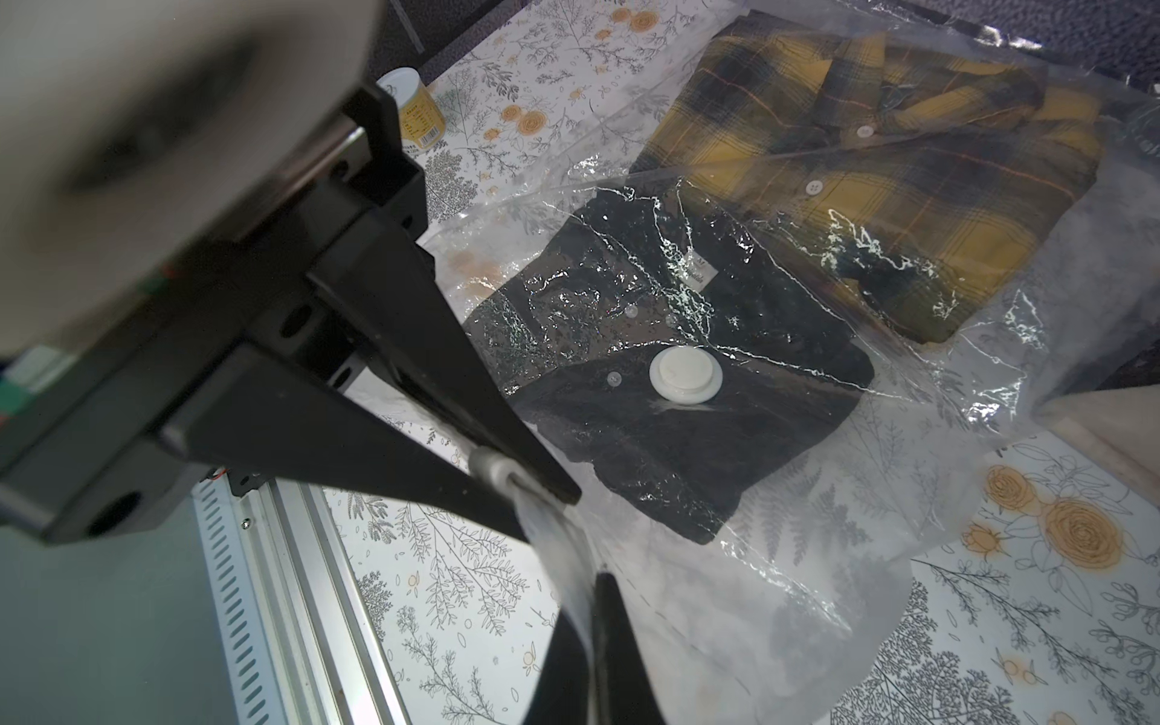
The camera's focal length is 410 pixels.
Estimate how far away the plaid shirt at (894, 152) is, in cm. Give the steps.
Real size ≈ 32.2 cm
Opposite edges: (711, 41), (1042, 242)
Size in the image = √((1042 - 711)² + (242 - 41)²) = 387 px
Distance from the camera = focal length × real size / size in the image = 410 × 32.2 / 387 = 34.1 cm
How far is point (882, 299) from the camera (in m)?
0.301
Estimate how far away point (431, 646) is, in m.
0.323
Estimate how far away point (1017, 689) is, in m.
0.240
